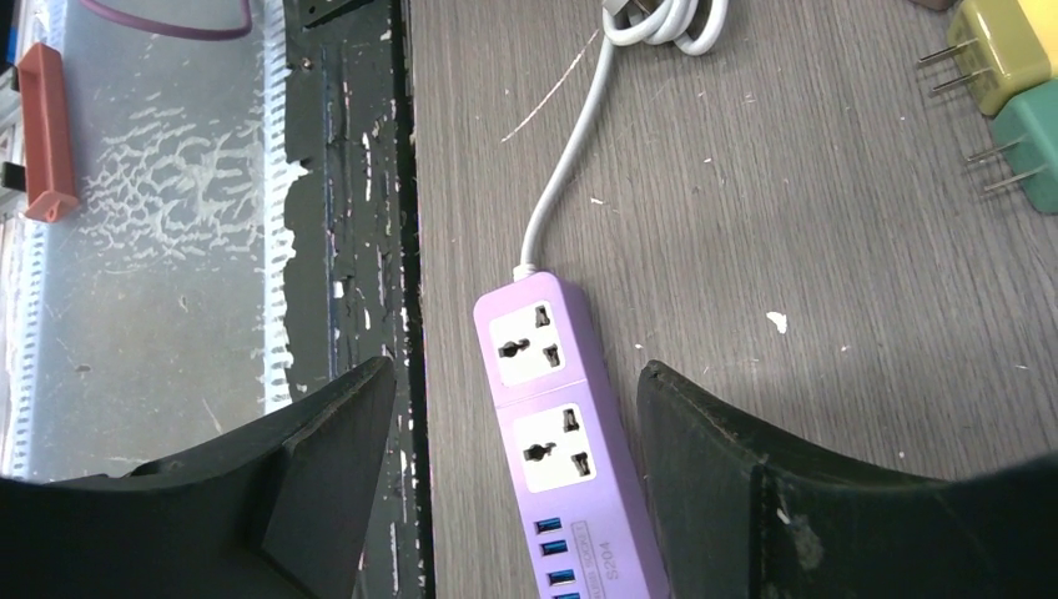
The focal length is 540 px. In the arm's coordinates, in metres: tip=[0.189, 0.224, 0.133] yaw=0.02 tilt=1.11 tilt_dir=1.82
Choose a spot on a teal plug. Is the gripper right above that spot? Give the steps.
Teal plug: at (1026, 119)
Where the gripper would land: (625, 386)
Error right in the image ≈ 0.153 m
Error up in the image ≈ 0.086 m
Image right, in the arm's axes = (cos(yaw), sin(yaw)) = (cos(0.02), sin(0.02)) = (1.000, 0.020)
Image up, in the arm's axes = (-sin(yaw), cos(yaw)) = (-0.020, 1.000)
Move = error right × image right + error up × image up = 0.153 × (1.000, 0.020) + 0.086 × (-0.020, 1.000) = (0.151, 0.089) m
Goal = tip + move = (0.189, 0.224) + (0.151, 0.089) = (0.340, 0.313) m
Length of the move = √(0.151² + 0.089²) = 0.175 m
Lined up (within 0.02 m)? 0.175 ≥ 0.02, so no
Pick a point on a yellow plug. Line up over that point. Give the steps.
Yellow plug: at (1001, 49)
Where the gripper would land: (625, 386)
Error right in the image ≈ 0.148 m
Error up in the image ≈ 0.113 m
Image right, in the arm's axes = (cos(yaw), sin(yaw)) = (cos(0.02), sin(0.02)) = (1.000, 0.020)
Image up, in the arm's axes = (-sin(yaw), cos(yaw)) = (-0.020, 1.000)
Move = error right × image right + error up × image up = 0.148 × (1.000, 0.020) + 0.113 × (-0.020, 1.000) = (0.146, 0.116) m
Goal = tip + move = (0.189, 0.224) + (0.146, 0.116) = (0.335, 0.340) m
Length of the move = √(0.146² + 0.116²) = 0.186 m
Lined up already (within 0.02 m)? 0.186 ≥ 0.02, so no
